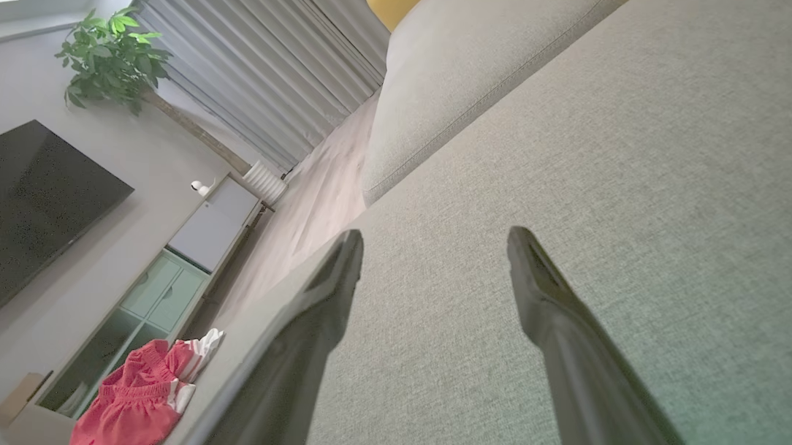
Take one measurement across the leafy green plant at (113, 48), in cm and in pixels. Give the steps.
Real span ≈ 70.2 cm
Endpoints: (106, 100), (119, 10)
Apparent span = sqrt((119 - 106)^2 + (100 - 10)^2) = 91 px
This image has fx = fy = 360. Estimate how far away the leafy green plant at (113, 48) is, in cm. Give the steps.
Distance = focal length * real span / apparent span = 360 * 70.2 / 91 = 277.7 cm
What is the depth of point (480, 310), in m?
0.208
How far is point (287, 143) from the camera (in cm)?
397.7
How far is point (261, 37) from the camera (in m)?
3.403
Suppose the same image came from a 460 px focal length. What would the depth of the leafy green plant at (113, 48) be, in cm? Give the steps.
Distance = focal length * real span / apparent span = 460 * 70.2 / 91 = 354.9 cm
